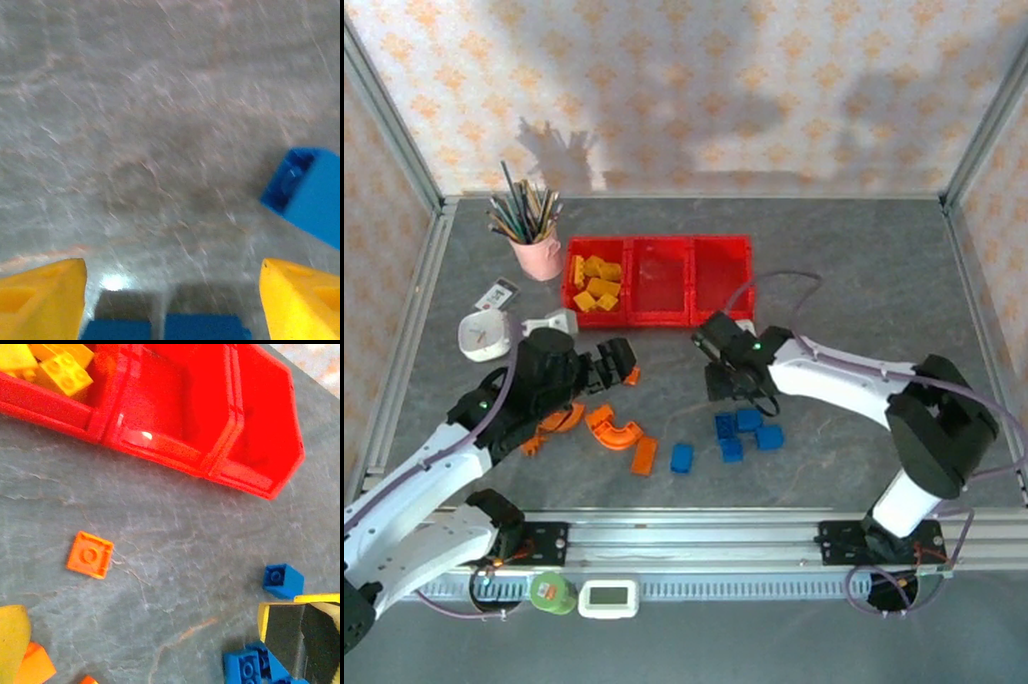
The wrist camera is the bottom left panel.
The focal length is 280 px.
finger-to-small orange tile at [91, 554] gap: 0.159 meters.
